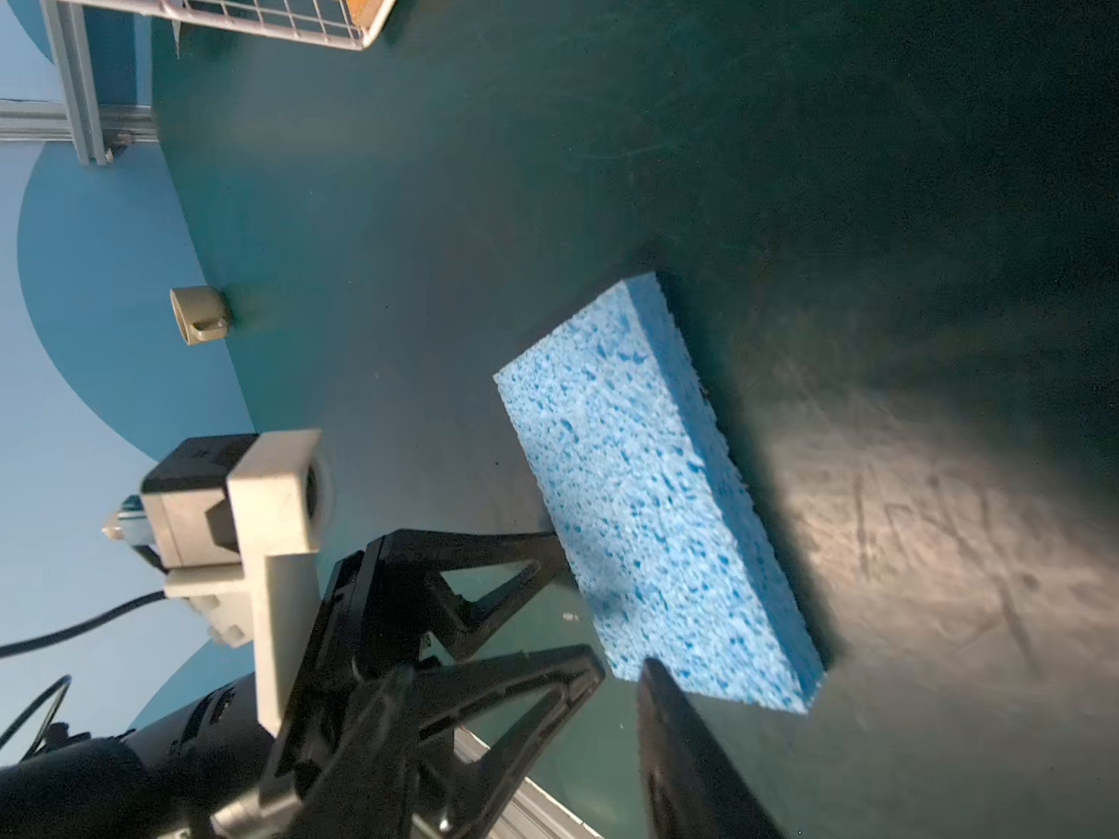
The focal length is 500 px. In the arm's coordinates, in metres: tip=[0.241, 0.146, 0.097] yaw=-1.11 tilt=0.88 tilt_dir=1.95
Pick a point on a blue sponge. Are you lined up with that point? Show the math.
Blue sponge: at (682, 581)
Where the gripper would land if lowered vertically: (714, 525)
Error right in the picture ~ -0.006 m
Error up in the picture ~ -0.023 m
Picture right, in the arm's axes = (cos(yaw), sin(yaw)) = (cos(-1.11), sin(-1.11)) = (0.445, -0.896)
Picture up, in the arm's axes = (-sin(yaw), cos(yaw)) = (0.896, 0.445)
Move = error right * picture right + error up * picture up = -0.006 * (0.445, -0.896) + (-0.023) * (0.896, 0.445) = (-0.023, -0.005) m
Goal = tip + move = (0.241, 0.146) + (-0.023, -0.005) = (0.218, 0.141) m
Length of the move = sqrt((-0.023)**2 + (-0.005)**2) = 0.024 m
Lined up (within 0.02 m)? 0.024 >= 0.02, so no
